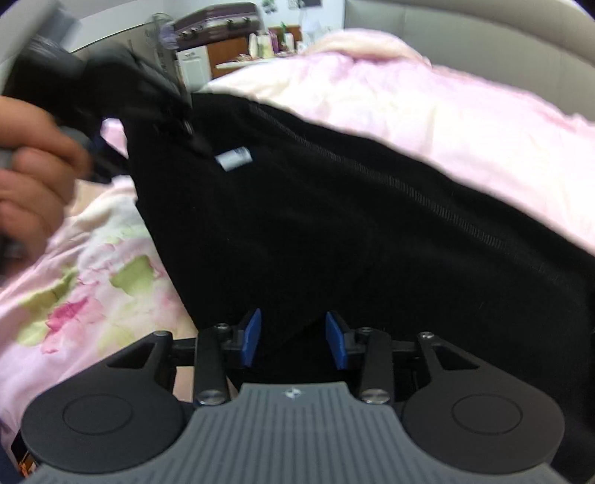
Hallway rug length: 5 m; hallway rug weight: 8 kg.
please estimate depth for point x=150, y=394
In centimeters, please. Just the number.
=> 5.3
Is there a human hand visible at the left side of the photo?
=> Yes, there is.
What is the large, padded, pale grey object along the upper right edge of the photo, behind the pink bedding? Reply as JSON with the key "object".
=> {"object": "headboard"}
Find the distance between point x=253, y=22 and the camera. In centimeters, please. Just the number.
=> 126.8
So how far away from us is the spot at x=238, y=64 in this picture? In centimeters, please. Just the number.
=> 116.3
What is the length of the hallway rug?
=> The hallway rug is 5 m long.
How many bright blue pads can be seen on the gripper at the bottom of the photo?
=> There are two blue pads.
